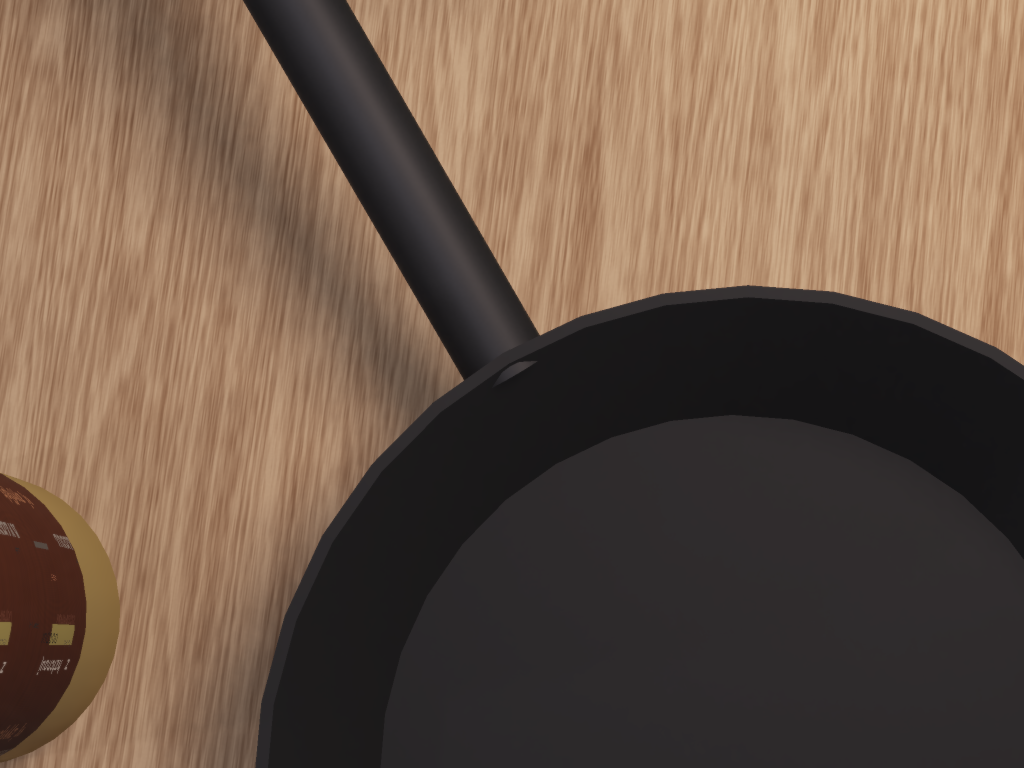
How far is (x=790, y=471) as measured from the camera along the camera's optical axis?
19.59 inches

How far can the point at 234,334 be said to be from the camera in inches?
19.95

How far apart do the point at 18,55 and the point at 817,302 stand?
0.23 metres

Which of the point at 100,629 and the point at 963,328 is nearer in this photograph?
the point at 100,629

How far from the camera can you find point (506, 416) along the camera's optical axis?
0.47m

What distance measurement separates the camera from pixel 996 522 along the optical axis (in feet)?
1.62

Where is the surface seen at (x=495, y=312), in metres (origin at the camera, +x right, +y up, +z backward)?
(-0.004, 0.017, -0.461)

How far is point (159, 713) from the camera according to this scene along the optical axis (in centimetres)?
49.3

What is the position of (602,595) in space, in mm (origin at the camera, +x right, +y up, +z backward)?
(24, -55, -493)

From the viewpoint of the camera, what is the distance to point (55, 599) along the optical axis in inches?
16.78

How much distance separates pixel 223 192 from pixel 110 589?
0.362 ft

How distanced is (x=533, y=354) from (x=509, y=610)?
73 mm

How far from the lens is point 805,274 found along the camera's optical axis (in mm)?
509

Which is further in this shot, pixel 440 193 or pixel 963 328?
pixel 963 328

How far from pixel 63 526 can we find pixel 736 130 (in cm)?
20.6

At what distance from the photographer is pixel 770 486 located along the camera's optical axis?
19.57 inches

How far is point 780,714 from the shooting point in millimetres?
489

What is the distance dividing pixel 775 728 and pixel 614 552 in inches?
2.41

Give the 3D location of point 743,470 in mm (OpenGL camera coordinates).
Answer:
(61, -23, -498)

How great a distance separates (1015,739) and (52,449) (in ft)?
0.86

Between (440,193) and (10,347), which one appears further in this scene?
(10,347)
